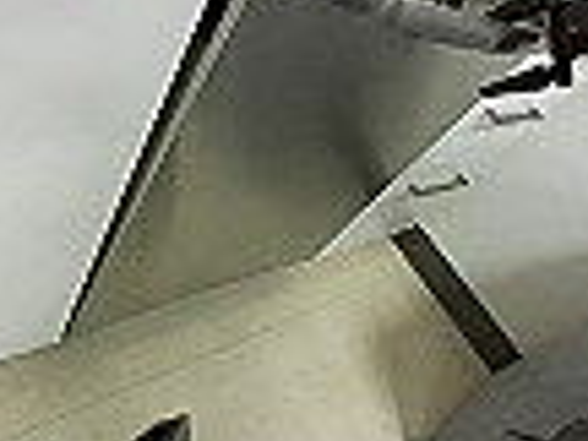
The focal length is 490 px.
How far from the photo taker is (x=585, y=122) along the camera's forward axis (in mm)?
1235

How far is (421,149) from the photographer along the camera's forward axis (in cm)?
96.6

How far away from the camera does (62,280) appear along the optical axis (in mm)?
650

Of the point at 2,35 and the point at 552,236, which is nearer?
the point at 2,35

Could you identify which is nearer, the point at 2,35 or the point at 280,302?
the point at 2,35

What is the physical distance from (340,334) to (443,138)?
55.4 cm

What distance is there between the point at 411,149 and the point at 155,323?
613mm

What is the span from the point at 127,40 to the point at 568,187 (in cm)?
122.0

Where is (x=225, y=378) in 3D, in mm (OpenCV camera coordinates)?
(-142, 329, 1016)

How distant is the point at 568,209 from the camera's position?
1.30 meters

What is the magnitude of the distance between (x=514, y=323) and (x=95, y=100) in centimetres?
135.9

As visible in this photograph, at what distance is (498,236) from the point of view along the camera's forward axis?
1430mm

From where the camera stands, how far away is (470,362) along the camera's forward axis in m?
1.48

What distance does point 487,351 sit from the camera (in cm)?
149.5

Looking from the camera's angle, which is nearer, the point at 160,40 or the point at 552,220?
the point at 160,40

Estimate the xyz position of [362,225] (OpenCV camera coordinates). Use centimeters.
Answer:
(16.6, 1.4, 123.7)

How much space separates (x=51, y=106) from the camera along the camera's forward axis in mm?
392

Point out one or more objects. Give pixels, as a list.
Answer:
- dishwasher (307, 176)
